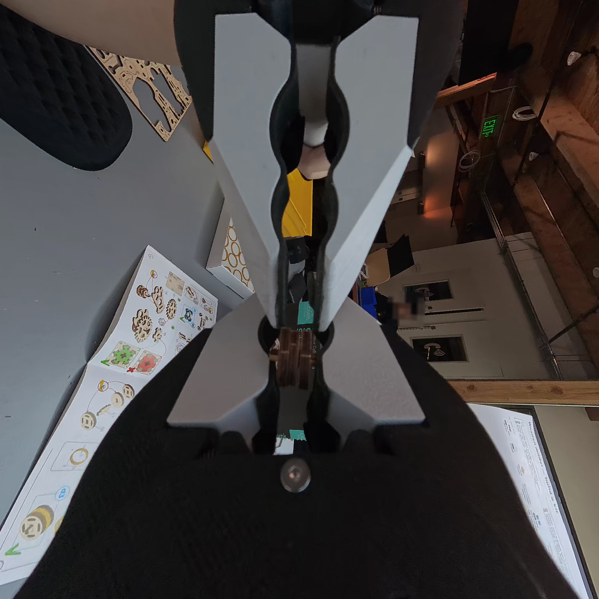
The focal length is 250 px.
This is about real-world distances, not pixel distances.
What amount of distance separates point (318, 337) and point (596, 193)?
430.7 cm

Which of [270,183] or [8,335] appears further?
[8,335]

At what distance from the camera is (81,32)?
0.637ft

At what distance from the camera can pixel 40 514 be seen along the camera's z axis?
0.199 metres

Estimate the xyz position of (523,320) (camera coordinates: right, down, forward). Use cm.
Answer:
(361.2, 33.4, 404.3)

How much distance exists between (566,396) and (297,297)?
272.2 centimetres

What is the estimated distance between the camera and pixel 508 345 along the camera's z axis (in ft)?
13.052

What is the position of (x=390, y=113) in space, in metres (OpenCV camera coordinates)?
(0.028, -0.057, 0.077)

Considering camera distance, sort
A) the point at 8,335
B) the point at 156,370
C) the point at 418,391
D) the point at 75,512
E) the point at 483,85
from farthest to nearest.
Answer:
the point at 483,85, the point at 156,370, the point at 8,335, the point at 418,391, the point at 75,512

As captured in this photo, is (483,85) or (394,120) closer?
(394,120)

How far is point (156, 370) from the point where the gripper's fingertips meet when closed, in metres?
0.244

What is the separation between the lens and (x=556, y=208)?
3850mm

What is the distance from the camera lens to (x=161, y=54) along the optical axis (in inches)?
8.04

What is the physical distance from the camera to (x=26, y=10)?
0.185 m

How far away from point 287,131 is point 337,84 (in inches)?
1.10

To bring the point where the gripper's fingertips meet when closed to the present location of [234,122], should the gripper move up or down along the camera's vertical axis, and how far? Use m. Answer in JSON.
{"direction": "up", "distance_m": 0.042}

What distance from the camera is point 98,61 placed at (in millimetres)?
288

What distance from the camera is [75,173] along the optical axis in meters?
0.254

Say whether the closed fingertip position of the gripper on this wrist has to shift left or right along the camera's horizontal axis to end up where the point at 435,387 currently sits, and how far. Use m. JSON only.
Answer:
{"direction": "right", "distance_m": 0.040}

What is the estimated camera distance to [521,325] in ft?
13.202

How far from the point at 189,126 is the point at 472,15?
5312 millimetres

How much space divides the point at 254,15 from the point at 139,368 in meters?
0.311

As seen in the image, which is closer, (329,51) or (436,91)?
(436,91)

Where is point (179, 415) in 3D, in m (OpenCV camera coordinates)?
(-0.031, 0.030, 0.065)

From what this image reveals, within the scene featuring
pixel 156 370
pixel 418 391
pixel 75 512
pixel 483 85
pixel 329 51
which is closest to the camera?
pixel 75 512

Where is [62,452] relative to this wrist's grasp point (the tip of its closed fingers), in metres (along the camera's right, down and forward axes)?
(-0.202, 0.145, 0.063)

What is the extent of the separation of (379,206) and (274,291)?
0.141 feet
